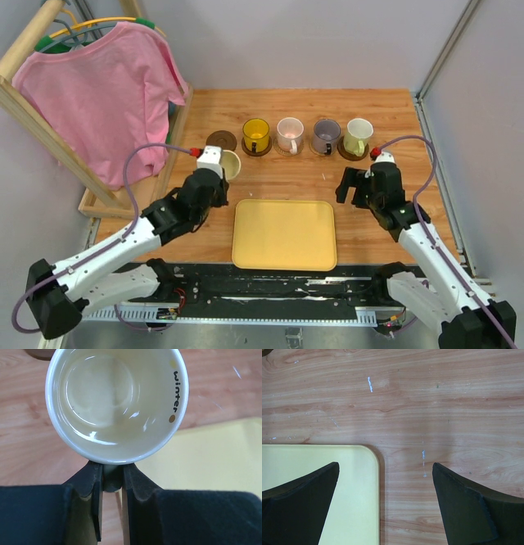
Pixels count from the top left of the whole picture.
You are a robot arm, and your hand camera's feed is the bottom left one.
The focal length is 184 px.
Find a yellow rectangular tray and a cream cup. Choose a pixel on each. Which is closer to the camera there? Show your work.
Yellow rectangular tray: at (217, 456), depth ≈ 32.7 cm
Cream cup: at (116, 390), depth ≈ 14.3 cm
Compare the depths: 14.3 < 32.7
Answer: cream cup
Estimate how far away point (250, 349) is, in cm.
38.5
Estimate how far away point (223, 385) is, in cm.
36.1
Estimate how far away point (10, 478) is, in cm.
28.6
